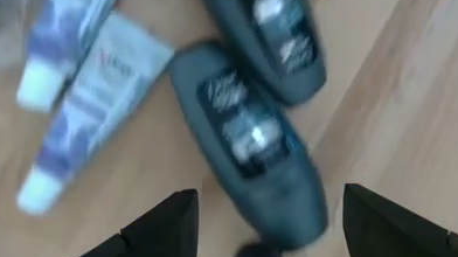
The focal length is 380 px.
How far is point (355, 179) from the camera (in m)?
0.226
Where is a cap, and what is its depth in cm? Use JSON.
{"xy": [41, 189], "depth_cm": 17.1}
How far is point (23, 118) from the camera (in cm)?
18.4
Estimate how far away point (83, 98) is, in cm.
17.1
